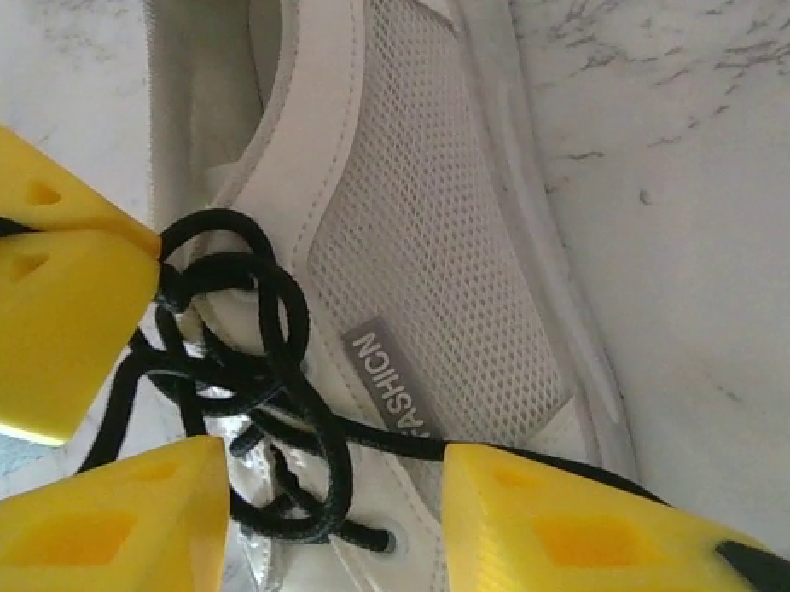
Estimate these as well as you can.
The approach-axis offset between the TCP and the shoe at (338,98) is 6 cm.
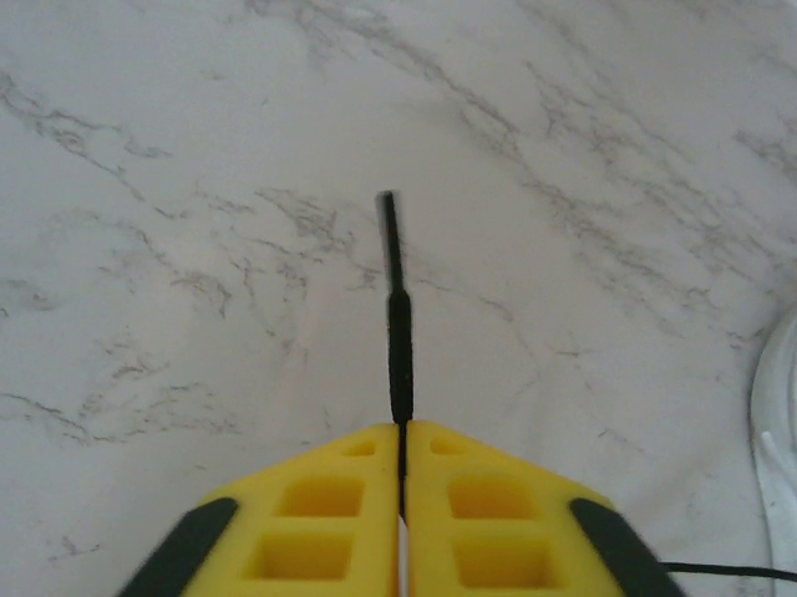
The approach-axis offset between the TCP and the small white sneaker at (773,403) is 13 cm.
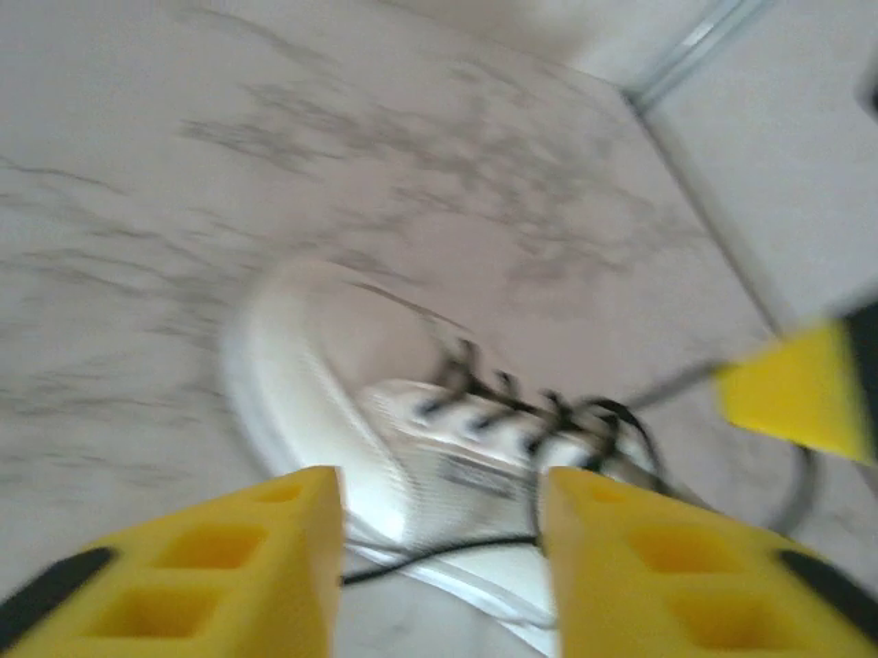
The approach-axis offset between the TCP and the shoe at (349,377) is 9 cm.
